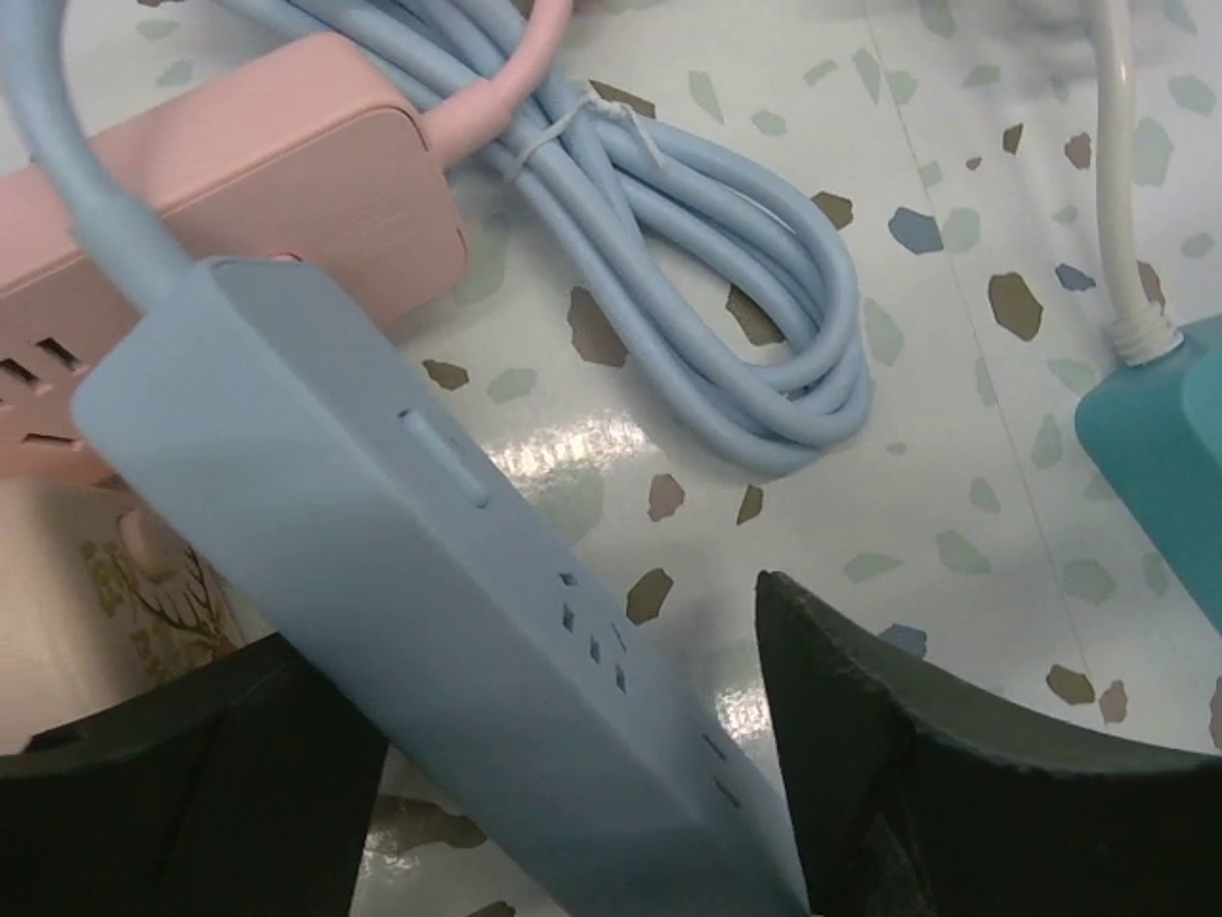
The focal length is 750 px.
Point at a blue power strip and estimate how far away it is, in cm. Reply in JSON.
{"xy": [382, 495], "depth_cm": 8.6}
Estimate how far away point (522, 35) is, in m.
0.14
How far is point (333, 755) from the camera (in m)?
0.11
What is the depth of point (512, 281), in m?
0.17
